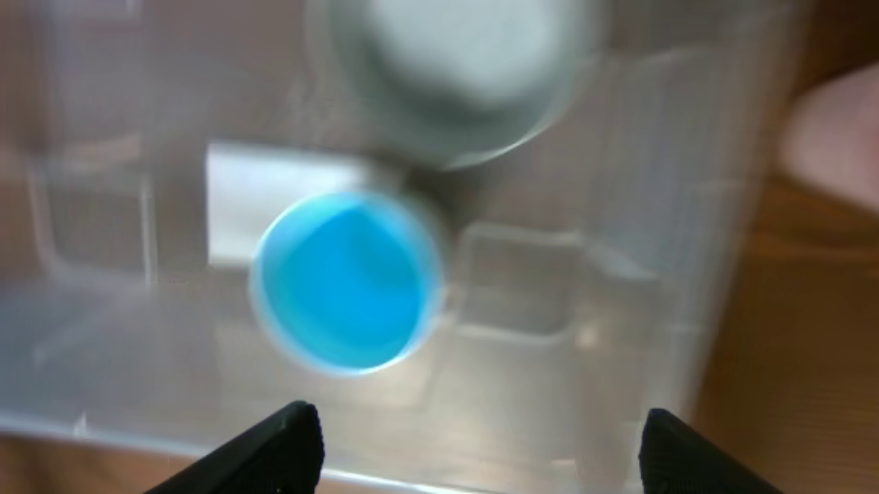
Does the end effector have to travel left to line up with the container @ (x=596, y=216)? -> no
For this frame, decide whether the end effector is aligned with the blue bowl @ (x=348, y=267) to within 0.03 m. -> no
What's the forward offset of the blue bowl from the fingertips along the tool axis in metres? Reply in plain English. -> The blue bowl lies ahead of the gripper tips, along the gripper axis, by 0.137 m.
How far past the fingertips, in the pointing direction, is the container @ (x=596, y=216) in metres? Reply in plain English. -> Measured along the approach axis, the fingertips are short of the container @ (x=596, y=216) by 0.210 m.
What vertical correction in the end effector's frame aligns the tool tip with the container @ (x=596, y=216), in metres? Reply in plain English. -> The up/down move of the end effector in its own frame that lines it up with the container @ (x=596, y=216) is 0.023 m down.
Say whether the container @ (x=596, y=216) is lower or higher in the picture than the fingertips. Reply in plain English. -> The container @ (x=596, y=216) is higher in the picture.
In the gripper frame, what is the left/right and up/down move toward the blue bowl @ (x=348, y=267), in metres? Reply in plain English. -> The sideways and vertical offset from the gripper's axis to the blue bowl @ (x=348, y=267) is 0.061 m left and 0.024 m down.
